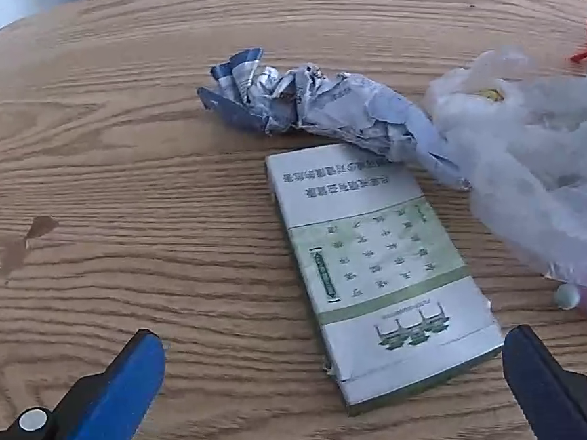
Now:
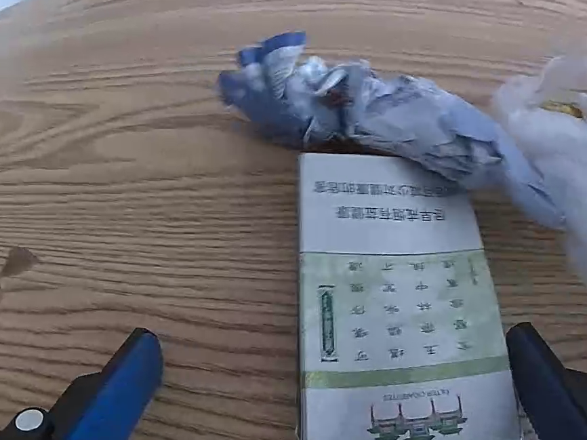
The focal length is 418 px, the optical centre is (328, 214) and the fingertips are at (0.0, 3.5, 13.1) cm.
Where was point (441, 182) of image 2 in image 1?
[376, 157]
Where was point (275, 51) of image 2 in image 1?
[239, 66]
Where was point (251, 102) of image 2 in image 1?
[223, 106]
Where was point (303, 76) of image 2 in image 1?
[260, 84]
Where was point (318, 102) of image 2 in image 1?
[275, 102]
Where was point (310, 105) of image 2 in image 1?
[267, 105]
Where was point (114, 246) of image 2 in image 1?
[118, 210]
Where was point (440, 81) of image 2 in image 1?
[390, 75]
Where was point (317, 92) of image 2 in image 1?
[272, 95]
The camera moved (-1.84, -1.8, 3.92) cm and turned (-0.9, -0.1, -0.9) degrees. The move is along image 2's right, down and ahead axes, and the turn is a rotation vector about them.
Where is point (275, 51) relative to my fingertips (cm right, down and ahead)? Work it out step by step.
Match in image 1: (239, 66)
Lens distortion: too large to triangulate
Depth ≈ 14.0 cm
Right of the camera ≈ -1.9 cm
Down from the camera ≈ -5.8 cm
From the fingertips = (right, down, depth) - fingertips = (-1.9, -5.8, 14.0) - (0.0, 3.5, 13.1) = (-1.9, -9.3, 0.9) cm
Between the fingers? no
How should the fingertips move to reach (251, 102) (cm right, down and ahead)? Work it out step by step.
Match in image 1: (223, 106)
Lens distortion: too large to triangulate
Depth ≈ 14.7 cm
Right of the camera ≈ -2.8 cm
Down from the camera ≈ -4.1 cm
From the fingertips = (right, down, depth) - fingertips = (-2.8, -4.1, 14.7) - (0.0, 3.5, 13.1) = (-2.8, -7.6, 1.6) cm
Between the fingers? no
